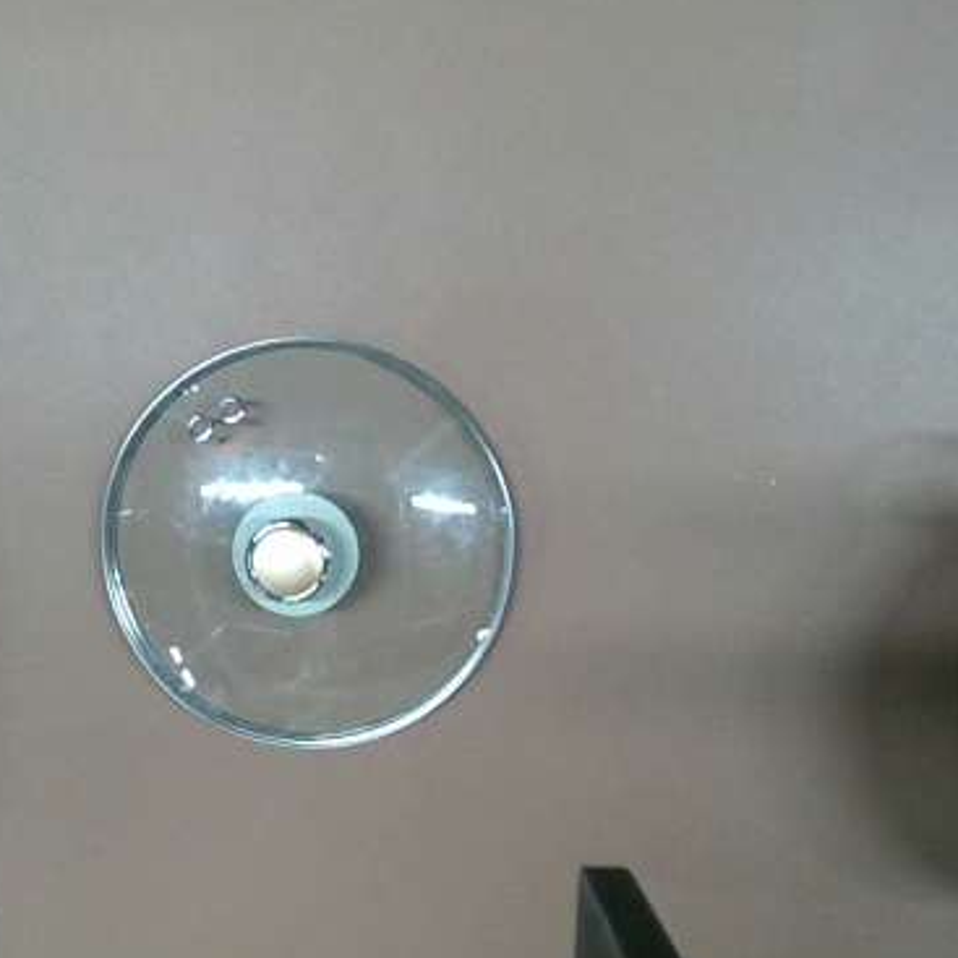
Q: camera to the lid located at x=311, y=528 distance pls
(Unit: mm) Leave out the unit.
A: 547
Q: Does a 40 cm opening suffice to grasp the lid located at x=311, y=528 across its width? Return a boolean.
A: True
